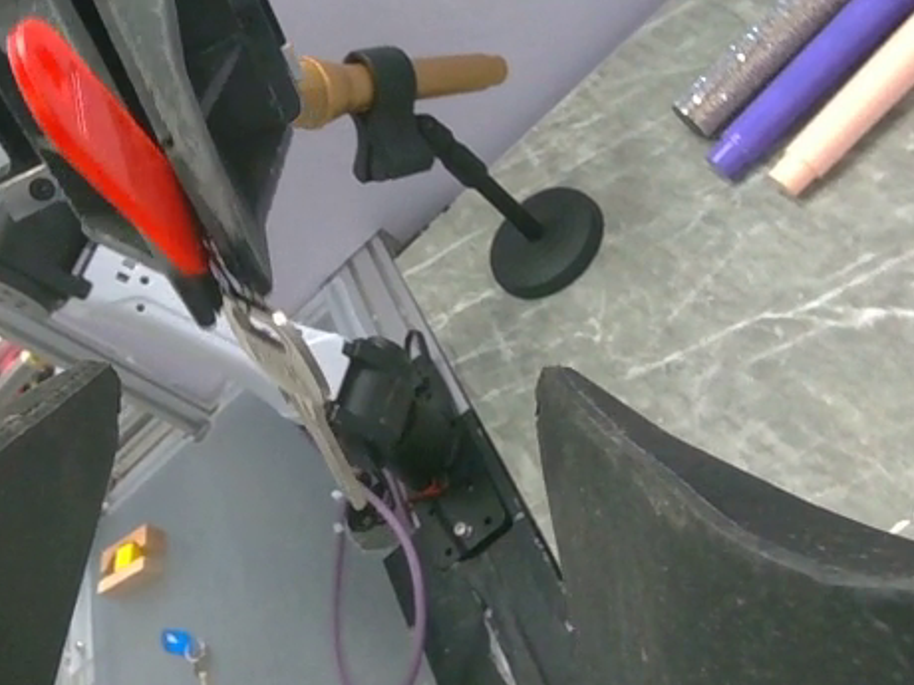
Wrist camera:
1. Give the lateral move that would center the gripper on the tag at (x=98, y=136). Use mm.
30 left
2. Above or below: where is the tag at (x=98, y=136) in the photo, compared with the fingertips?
above
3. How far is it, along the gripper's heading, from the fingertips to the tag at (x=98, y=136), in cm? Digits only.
0.8
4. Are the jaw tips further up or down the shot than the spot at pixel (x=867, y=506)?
up
